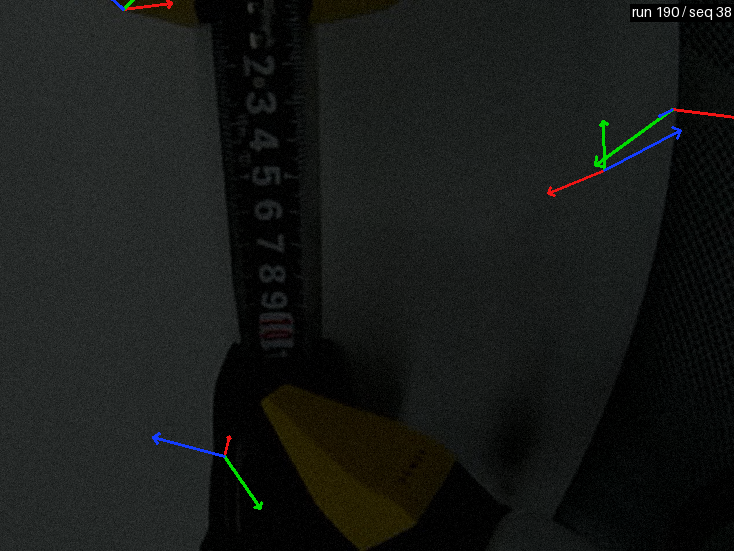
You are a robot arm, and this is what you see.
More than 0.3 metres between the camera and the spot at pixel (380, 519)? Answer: no
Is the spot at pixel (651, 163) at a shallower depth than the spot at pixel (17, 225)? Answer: no
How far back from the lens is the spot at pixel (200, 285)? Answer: 0.144 metres
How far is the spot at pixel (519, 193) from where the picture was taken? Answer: 0.157 metres
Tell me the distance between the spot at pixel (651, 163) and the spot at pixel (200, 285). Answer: 0.172 metres
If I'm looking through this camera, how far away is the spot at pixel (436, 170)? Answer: 0.147 metres
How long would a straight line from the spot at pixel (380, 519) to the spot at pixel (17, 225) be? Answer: 0.136 metres
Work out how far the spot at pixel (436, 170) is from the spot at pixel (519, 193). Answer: 0.032 metres
